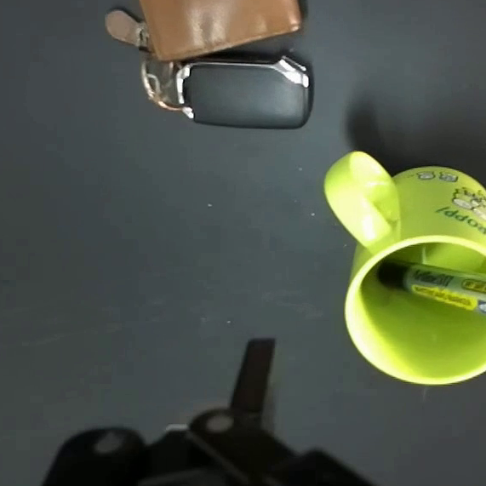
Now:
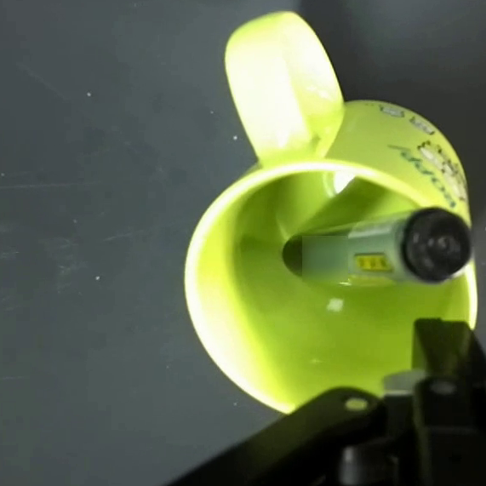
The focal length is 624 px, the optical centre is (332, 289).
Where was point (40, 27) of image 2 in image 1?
[172, 170]
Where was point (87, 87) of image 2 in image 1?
[208, 200]
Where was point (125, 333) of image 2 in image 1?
hidden
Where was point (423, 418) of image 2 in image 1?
on the gripper
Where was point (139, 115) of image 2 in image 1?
[245, 212]
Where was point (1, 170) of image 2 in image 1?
[154, 263]
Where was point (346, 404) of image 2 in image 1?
on the gripper
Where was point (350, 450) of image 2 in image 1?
on the gripper
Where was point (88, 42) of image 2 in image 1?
[206, 173]
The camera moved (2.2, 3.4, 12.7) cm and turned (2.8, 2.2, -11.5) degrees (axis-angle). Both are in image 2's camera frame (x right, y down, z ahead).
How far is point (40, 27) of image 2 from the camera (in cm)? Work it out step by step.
Match in image 1: (172, 170)
Lens distortion: small
Corrected for the turn = (172, 170) rotated by (-2.8, -2.2, 11.5) degrees = (172, 168)
Shift in y = 168 - 27 = 141 px
Pixels from centre = 168 - 289 = -121 px
Depth = (focal length * move down - pixels from centre * move ahead) / shift = (624 * 3.4 - (-121) * 12.7) / 141 = (2121.6 - (-1536.7)) / 141 = 3658.3 / 141 = 25.9 cm
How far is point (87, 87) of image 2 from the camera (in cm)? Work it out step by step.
Match in image 1: (208, 200)
Lens distortion: small
Corrected for the turn = (208, 200) rotated by (-2.8, -2.2, 11.5) degrees = (201, 205)
Shift in y = 205 - 87 = 118 px
Pixels from centre = 205 - 289 = -84 px
Depth = (focal length * move down - pixels from centre * move ahead) / shift = (624 * 3.4 - (-84) * 12.7) / 118 = (2121.6 - (-1066.8)) / 118 = 3188.4 / 118 = 27.0 cm
